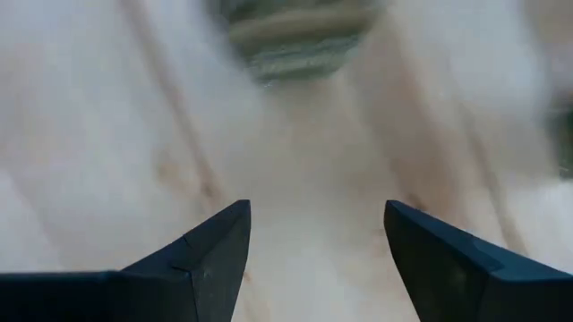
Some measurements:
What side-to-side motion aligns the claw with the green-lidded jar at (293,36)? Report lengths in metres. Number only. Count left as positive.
0.010
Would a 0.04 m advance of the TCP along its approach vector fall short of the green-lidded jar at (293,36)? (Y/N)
Y
